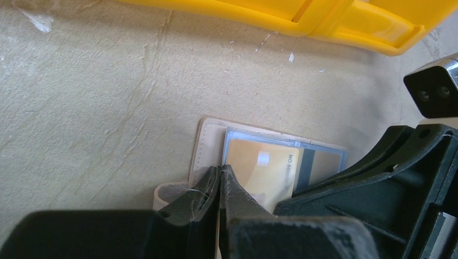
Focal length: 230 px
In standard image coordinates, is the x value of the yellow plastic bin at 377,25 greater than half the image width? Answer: yes
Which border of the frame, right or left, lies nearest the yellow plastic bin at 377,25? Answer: right
